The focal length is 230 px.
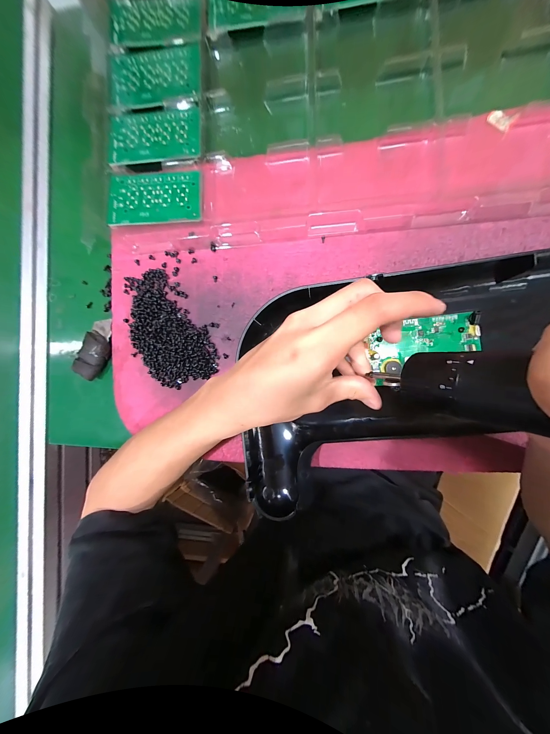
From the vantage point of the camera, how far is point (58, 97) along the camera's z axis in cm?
30.0

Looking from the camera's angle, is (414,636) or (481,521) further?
(481,521)

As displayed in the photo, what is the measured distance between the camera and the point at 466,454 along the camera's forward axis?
22.0 centimetres

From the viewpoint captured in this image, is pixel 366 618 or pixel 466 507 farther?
pixel 466 507

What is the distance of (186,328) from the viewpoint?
0.854 feet

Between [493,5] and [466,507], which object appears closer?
[493,5]

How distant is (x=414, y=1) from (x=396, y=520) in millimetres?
621

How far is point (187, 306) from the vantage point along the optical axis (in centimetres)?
26.6

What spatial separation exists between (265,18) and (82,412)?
491 millimetres

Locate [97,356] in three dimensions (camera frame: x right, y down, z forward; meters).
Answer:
(-0.205, -0.012, 0.271)

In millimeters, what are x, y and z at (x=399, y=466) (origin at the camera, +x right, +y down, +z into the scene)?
(122, 98, 231)

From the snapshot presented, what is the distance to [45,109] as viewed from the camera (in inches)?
11.84

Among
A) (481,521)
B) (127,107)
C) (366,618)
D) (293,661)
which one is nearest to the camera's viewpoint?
(293,661)

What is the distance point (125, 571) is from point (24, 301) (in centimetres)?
34.4

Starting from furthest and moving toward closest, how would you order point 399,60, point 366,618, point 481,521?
1. point 481,521
2. point 399,60
3. point 366,618

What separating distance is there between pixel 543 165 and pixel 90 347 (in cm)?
48.9

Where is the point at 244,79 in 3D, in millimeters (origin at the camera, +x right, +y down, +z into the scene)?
(-35, -324, 265)

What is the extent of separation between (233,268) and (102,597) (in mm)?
317

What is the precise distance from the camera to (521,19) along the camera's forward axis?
22.3cm

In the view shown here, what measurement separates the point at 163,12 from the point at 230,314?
1.148 ft

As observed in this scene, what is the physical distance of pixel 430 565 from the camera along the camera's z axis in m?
0.287

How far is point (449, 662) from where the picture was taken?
189mm

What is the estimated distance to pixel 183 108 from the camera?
0.849 ft
